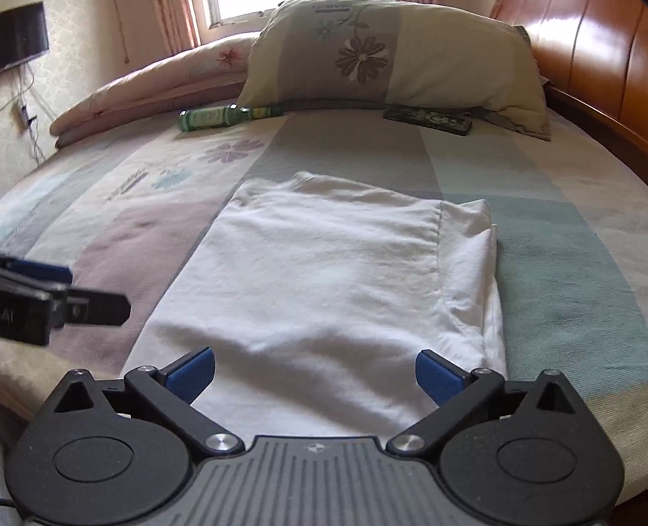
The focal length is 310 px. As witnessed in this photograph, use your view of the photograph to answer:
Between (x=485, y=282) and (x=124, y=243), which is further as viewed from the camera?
(x=124, y=243)

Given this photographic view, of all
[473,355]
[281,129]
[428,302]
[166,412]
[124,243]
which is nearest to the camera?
[166,412]

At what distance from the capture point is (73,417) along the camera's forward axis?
49 mm

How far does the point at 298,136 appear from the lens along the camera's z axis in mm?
490

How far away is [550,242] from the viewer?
24.0 centimetres

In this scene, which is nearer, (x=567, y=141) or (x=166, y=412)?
(x=166, y=412)

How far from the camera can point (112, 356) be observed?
0.19 m

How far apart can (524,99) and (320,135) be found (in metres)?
0.41

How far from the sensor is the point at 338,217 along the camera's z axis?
0.868ft

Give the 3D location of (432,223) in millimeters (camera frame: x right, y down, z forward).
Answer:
(88, -32, 246)

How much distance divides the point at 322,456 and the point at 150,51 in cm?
311.9

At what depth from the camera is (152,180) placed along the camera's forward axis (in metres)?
0.44

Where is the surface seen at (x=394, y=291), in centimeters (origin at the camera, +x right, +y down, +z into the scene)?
(4.4, 1.7, 19.5)

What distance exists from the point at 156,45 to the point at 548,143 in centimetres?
297.9

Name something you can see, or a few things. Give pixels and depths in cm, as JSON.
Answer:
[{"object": "folded quilt", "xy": [157, 84], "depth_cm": 82.6}]

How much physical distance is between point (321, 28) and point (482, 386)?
0.70 meters

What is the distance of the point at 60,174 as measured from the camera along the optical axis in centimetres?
63.5

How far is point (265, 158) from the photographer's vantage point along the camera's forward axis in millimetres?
436
